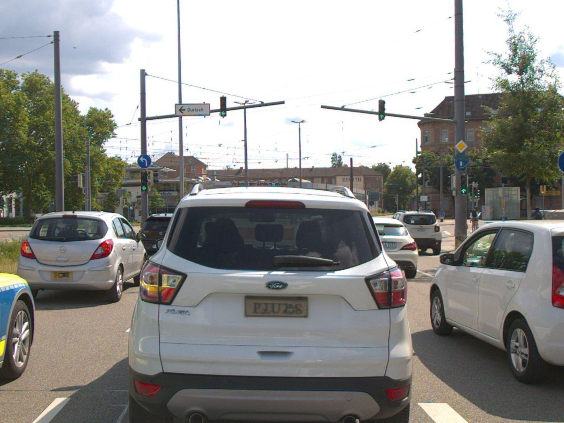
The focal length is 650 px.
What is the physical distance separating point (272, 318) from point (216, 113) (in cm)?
2488

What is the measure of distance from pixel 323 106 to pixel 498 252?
72.1ft

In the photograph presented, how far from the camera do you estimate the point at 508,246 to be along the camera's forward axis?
6984 mm

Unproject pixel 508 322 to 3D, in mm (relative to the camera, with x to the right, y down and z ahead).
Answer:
(2250, 1051, 6598)

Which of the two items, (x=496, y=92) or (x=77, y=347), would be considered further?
(x=496, y=92)

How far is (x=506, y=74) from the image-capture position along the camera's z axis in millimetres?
20889

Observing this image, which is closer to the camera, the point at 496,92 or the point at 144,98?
the point at 496,92

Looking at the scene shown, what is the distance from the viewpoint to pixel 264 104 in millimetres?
28074

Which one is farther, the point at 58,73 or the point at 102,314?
the point at 58,73

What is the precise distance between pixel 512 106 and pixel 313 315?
60.0 feet

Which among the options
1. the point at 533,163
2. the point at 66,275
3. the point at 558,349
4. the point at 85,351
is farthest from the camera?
the point at 533,163

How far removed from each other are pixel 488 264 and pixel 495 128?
15.5 metres

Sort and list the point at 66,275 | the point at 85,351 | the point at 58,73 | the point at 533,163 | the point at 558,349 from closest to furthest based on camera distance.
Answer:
the point at 558,349 → the point at 85,351 → the point at 66,275 → the point at 533,163 → the point at 58,73

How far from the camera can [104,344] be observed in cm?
739

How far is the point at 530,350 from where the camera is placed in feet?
20.3

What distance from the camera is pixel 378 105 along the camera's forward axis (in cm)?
2830

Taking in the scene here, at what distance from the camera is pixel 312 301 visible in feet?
11.9

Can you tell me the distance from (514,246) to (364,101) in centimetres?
2240

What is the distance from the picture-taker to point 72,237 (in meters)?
10.9

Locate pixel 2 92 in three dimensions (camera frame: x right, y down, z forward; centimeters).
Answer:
(-3291, -1334, 7504)

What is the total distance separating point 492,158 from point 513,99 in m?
1.88

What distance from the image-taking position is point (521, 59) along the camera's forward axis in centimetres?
2059

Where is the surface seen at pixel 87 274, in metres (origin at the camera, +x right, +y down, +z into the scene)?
(-3.11, 0.96, 10.28)
